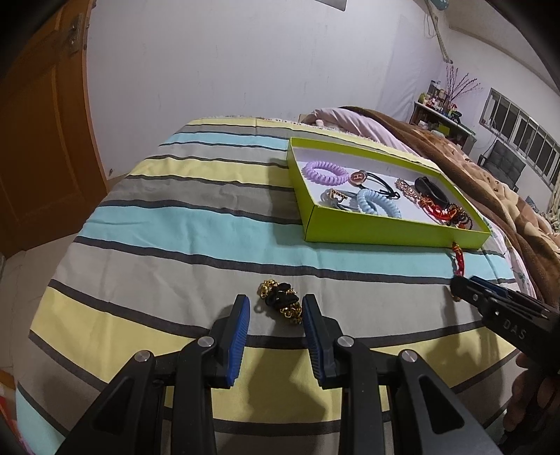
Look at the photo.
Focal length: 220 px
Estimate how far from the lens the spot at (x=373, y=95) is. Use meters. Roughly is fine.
Roughly 1.37 m from the viewpoint.

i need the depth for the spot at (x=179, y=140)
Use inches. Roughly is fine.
The depth is 11 in.

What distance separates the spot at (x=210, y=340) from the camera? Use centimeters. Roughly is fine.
That's 8 cm.

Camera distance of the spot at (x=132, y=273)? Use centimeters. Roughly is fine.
13 cm, roughly.

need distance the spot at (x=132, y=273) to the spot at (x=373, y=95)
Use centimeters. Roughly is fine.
approx 202 cm

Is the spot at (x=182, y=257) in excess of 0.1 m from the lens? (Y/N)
Y

